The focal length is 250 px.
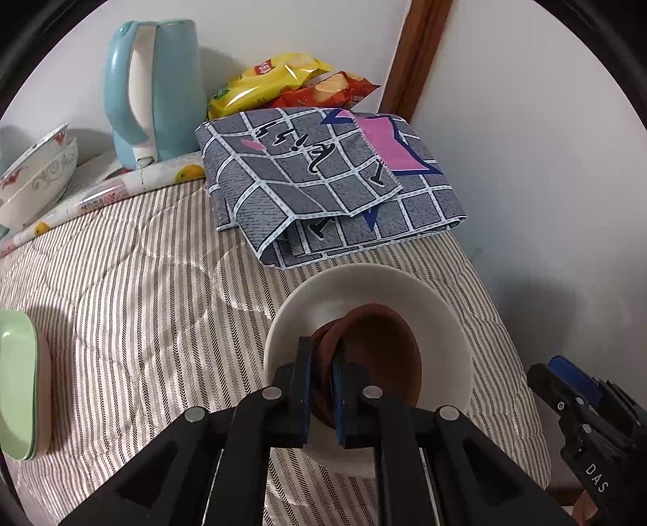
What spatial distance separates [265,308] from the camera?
0.618 feet

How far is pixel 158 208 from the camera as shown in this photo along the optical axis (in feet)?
0.734

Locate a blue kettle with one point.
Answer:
[153, 93]

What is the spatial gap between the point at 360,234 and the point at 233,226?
0.397 ft

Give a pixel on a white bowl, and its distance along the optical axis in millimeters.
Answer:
(364,295), 158 millimeters

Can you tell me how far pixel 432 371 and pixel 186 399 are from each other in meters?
0.168

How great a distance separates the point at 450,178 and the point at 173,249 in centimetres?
44.6

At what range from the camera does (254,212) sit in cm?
16.9

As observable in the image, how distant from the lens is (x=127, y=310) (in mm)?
163

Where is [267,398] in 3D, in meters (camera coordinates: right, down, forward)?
(-0.017, 0.039, 0.075)

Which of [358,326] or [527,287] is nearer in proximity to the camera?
[358,326]

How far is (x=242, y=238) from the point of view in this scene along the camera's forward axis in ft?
0.724

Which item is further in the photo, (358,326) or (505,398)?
(505,398)

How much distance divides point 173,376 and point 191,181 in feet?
0.726

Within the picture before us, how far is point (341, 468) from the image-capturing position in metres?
0.091

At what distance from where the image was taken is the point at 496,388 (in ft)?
0.591

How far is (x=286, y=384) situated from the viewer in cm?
8.6

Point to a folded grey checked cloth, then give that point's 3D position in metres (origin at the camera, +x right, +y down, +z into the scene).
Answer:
(323, 178), at (0.004, -0.101, 0.229)

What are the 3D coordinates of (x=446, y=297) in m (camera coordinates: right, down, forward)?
(0.127, 0.016, 0.225)

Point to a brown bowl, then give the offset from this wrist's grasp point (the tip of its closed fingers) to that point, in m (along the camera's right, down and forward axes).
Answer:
(384,356), offset (0.038, 0.008, 0.005)

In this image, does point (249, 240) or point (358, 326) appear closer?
point (358, 326)
